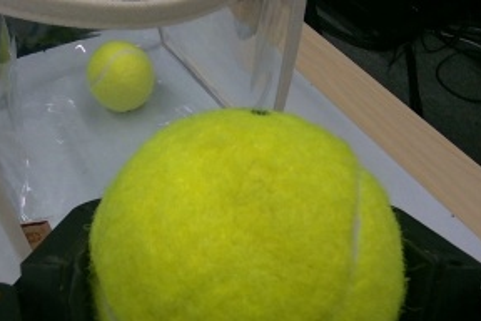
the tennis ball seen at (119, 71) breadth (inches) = 2.5
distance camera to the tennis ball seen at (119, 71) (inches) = 13.2
